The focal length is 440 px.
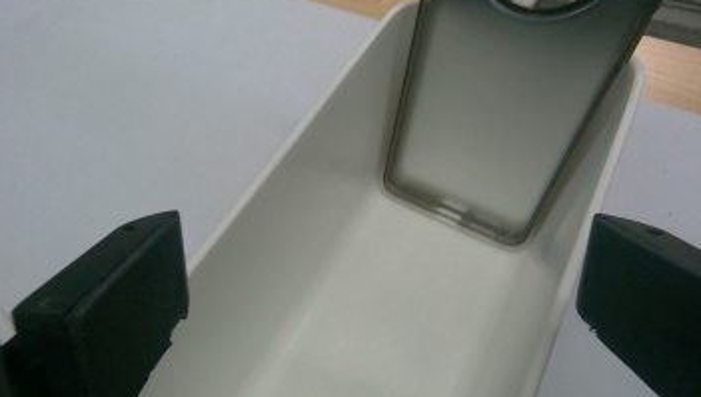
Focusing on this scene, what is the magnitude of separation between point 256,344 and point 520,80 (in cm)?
16.2

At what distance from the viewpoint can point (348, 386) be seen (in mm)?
192

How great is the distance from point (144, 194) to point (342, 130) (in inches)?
5.76

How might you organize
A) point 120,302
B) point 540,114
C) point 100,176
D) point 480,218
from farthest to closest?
point 100,176, point 480,218, point 540,114, point 120,302

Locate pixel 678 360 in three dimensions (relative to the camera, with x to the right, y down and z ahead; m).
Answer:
(0.056, 0.028, 0.074)

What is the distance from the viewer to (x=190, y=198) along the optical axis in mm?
255

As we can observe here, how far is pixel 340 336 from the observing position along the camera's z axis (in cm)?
20.3

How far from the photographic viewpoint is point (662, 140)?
0.853 ft

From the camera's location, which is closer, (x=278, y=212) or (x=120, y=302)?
(x=120, y=302)

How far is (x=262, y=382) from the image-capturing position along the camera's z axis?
7.57 inches

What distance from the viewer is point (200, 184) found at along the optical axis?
26.2 cm

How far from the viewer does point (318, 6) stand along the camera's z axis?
0.358 metres

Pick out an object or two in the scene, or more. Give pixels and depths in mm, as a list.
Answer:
- phone case (508, 120): 191 mm

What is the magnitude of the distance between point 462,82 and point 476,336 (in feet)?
0.378

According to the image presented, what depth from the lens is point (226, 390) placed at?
18.3 centimetres

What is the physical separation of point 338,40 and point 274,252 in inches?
8.42

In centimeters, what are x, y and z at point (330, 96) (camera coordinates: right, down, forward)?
(-0.7, -3.7, 16.0)

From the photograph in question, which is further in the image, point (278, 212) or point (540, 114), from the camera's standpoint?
point (540, 114)
